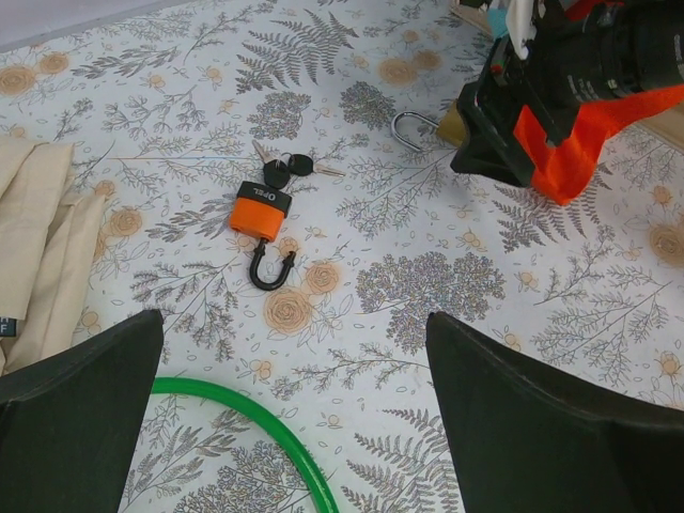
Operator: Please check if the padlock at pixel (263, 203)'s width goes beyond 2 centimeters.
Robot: yes
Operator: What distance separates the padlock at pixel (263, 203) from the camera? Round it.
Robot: 15 inches from the camera.
